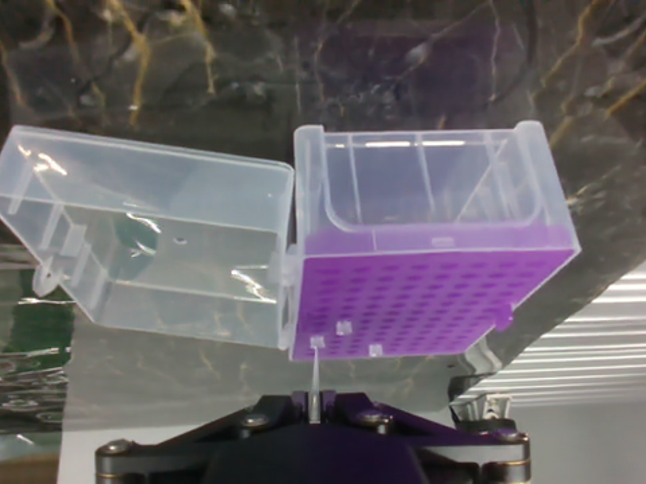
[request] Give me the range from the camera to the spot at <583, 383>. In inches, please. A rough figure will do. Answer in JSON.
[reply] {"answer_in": 25}
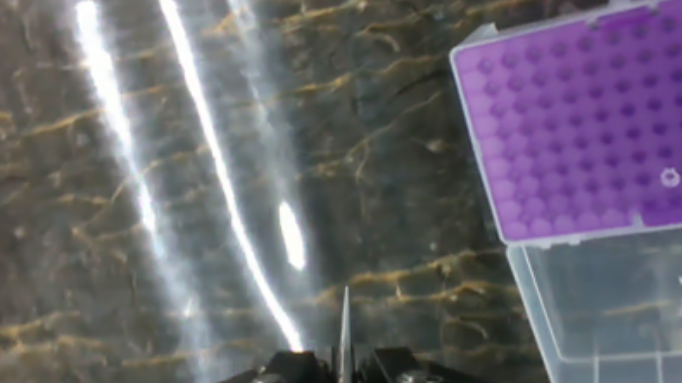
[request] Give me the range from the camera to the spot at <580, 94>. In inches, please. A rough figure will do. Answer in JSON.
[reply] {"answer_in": 11}
